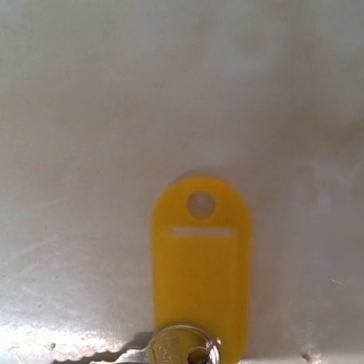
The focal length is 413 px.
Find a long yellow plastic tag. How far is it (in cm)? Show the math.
Pixel: (200, 258)
Endpoints: (153, 271), (251, 273)
Size in pixels = √((251 - 153)² + (273 - 271)²) = 98 px
Real size ≈ 2.3 cm
Depth = focal length × real size / size in pixels = 413 × 2.3 / 98 = 9.7 cm
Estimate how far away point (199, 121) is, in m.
0.09
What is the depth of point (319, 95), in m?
0.08
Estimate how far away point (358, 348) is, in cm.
10.3
